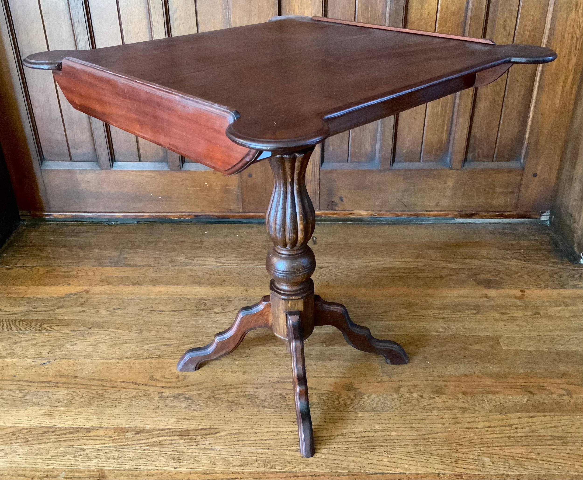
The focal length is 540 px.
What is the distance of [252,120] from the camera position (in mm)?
844

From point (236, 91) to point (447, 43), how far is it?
1.96 ft

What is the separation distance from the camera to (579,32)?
73.4 inches

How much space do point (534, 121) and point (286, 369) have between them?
1.35 m

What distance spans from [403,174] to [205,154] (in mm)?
1331

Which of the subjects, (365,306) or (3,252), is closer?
(365,306)

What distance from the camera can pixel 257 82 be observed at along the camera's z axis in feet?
3.40

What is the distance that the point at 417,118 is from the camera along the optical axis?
203cm

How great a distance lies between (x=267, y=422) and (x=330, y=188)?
108 centimetres

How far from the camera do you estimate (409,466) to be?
1199 millimetres

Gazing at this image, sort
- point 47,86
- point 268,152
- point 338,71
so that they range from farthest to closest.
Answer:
point 47,86 > point 338,71 > point 268,152

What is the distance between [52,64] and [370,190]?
131cm

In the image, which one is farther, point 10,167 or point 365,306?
point 10,167

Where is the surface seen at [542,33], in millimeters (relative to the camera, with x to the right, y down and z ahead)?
(881, -724, 1888)

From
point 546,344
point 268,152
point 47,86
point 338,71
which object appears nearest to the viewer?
point 268,152

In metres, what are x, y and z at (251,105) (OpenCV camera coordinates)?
(-0.07, -0.23, 0.91)

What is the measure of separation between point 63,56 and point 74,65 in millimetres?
81

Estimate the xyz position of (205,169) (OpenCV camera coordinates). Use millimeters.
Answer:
(-341, -280, 2125)

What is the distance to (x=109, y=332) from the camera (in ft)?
5.27

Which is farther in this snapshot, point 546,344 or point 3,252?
point 3,252

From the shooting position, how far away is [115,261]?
196cm

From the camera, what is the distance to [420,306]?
5.63 ft

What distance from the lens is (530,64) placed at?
4.02 feet
